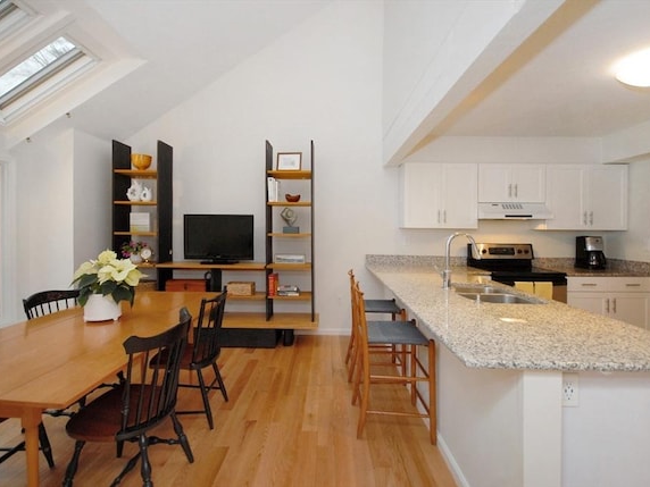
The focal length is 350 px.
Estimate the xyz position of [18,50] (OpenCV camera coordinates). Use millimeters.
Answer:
(-2317, -1461, 2614)

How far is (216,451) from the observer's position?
6.71ft

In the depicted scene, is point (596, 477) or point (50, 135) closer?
point (596, 477)

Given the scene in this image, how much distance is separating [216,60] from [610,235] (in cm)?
501

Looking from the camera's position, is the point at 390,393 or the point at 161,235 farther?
the point at 161,235

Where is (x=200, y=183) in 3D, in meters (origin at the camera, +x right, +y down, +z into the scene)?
(-1.55, -0.75, 4.32)

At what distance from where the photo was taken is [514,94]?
277cm

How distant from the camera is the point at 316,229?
4.30 m

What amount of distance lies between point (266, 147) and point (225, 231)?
1072 mm

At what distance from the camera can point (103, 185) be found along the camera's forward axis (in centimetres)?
407

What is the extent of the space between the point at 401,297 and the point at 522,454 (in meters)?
1.11

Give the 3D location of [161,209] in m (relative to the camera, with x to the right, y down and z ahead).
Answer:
(-1.86, -0.39, 3.95)

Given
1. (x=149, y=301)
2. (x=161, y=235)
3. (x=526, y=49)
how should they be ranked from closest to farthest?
1. (x=526, y=49)
2. (x=149, y=301)
3. (x=161, y=235)

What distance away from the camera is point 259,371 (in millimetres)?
3213

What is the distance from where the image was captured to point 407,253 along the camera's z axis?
4303 mm

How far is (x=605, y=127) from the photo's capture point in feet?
11.9

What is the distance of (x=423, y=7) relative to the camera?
8.25ft

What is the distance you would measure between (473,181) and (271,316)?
108 inches

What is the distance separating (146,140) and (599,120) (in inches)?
195

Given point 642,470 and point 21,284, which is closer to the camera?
point 642,470

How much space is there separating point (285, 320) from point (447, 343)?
276 cm

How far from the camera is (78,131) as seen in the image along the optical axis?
11.9 ft

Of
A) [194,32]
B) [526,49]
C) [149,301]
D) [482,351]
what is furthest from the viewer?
[194,32]
